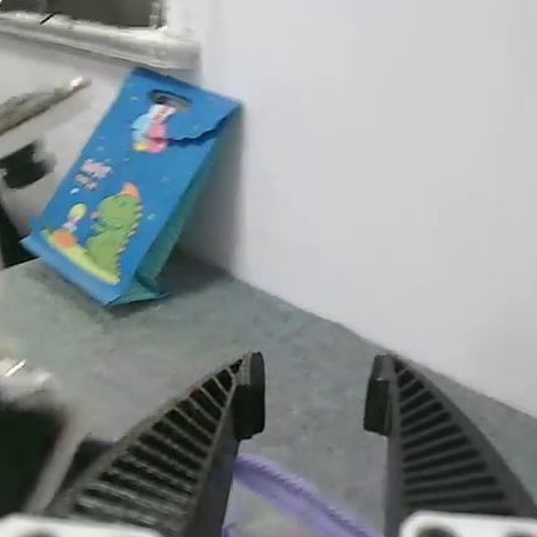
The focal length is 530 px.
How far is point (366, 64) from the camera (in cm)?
50.0
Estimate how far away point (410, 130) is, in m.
0.49
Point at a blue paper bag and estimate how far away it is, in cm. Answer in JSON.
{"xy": [106, 230], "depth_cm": 62.6}
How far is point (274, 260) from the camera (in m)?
0.66
